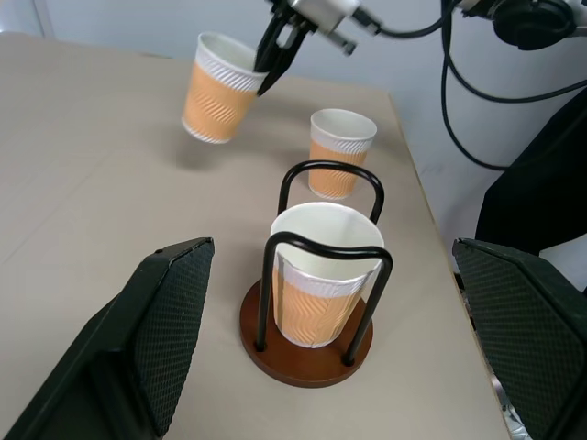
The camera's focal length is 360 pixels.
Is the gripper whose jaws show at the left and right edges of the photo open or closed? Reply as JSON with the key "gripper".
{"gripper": "open"}
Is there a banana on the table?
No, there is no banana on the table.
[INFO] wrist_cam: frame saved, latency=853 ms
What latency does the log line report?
853 ms
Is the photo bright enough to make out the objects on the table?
Yes, the lighting is good enough to see the objects on the table clearly.
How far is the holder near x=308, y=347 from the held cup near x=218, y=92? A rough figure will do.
roughly 24 cm
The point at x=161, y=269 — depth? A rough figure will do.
roughly 7 cm
